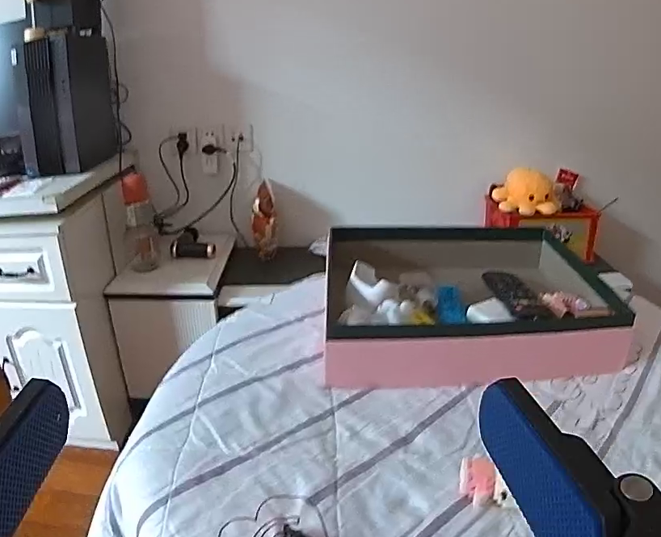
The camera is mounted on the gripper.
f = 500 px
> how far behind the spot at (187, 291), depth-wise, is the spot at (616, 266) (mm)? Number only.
454
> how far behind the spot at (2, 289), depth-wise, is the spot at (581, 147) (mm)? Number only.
483
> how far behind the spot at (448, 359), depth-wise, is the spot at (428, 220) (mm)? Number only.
1162
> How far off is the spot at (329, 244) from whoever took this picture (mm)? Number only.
547
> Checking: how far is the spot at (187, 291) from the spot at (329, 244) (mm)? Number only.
744
